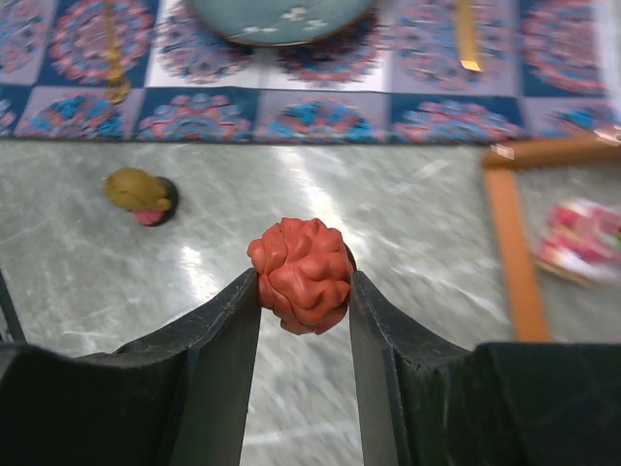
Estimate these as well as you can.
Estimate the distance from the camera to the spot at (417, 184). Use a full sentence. The z-distance from the camera to the spot at (417, 184) is 32.8cm.
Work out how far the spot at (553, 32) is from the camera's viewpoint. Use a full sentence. The distance between the lens and the spot at (553, 32) is 34.8cm.
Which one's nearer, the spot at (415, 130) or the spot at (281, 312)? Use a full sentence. Measured from the camera, the closer of the spot at (415, 130) and the spot at (281, 312) is the spot at (281, 312).
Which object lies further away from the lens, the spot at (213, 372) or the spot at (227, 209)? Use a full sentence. Between the spot at (227, 209) and the spot at (213, 372), the one that lies farther from the camera is the spot at (227, 209).
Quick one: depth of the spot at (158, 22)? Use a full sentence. The estimated depth of the spot at (158, 22) from the camera is 38.5cm.
